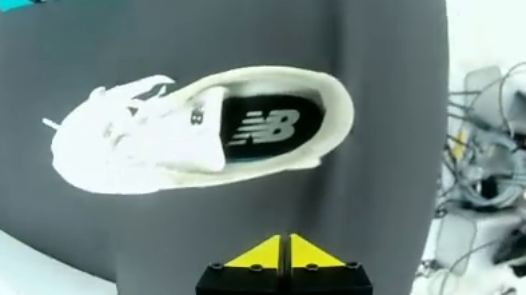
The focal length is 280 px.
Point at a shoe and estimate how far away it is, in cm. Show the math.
Location: (192, 132)
Edge pixels: (197, 80), (209, 186)
Apparent size = sqrt((209 - 197)^2 + (186 - 80)^2) = 107 px
Real size: about 7.2 cm
Depth = focal length * real size / apparent size = 280 * 7.2 / 107 = 18.8 cm
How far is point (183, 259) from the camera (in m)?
0.270
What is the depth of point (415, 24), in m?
0.292
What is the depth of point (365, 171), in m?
0.287
